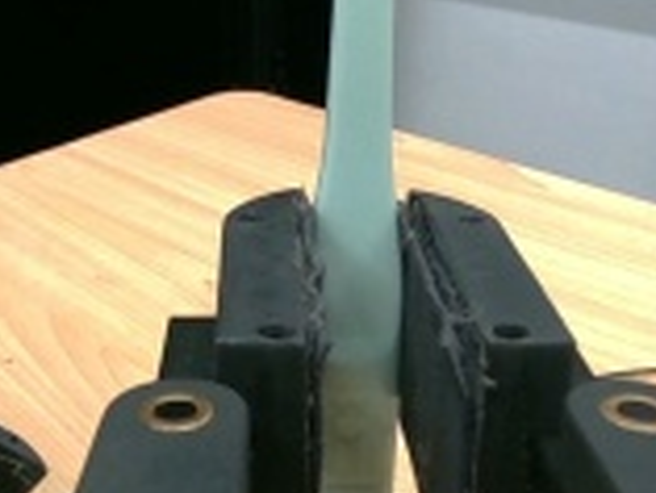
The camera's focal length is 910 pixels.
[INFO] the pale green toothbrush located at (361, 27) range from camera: 10 cm.
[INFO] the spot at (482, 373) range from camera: 8 cm.
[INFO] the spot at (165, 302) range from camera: 34 cm.
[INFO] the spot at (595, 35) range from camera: 149 cm.
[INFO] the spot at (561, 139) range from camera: 159 cm.
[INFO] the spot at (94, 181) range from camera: 44 cm.
